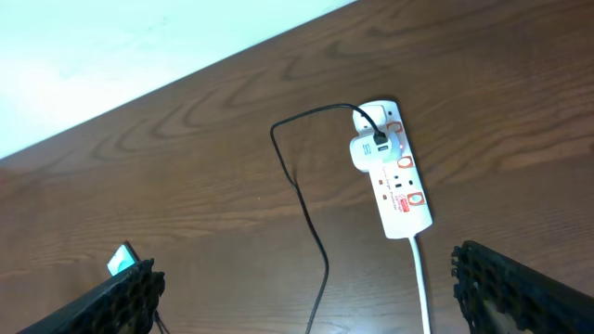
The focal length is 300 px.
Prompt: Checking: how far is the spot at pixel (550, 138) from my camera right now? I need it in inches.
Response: Depth: 15.3 inches.

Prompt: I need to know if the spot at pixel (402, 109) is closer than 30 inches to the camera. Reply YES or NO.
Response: YES

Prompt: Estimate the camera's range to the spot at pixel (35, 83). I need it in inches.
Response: About 24.4 inches from the camera.

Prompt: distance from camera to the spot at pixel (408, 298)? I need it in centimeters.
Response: Around 41.8 centimeters.

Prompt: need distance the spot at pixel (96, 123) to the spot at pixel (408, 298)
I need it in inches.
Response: Around 31.9 inches, point to point.

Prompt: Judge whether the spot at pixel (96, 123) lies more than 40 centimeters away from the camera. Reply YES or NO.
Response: YES

